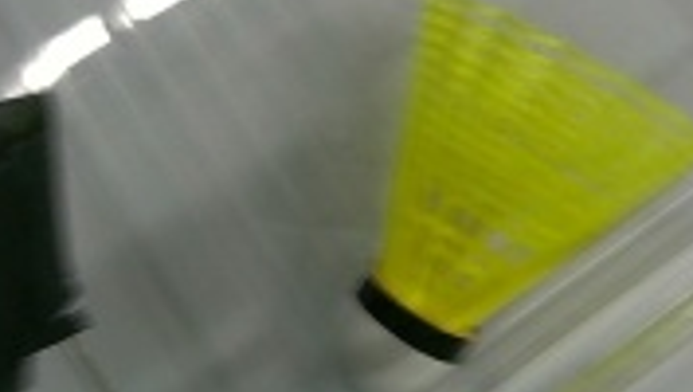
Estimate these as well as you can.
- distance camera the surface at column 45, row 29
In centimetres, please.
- about 19.9 cm
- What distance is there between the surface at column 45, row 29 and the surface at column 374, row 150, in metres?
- about 0.084 m
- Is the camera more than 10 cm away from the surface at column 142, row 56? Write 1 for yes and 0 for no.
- 1
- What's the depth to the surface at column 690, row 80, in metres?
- about 0.207 m
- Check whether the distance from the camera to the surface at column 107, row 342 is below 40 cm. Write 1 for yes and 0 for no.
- 1
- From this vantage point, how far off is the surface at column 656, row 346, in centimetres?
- about 20.1 cm
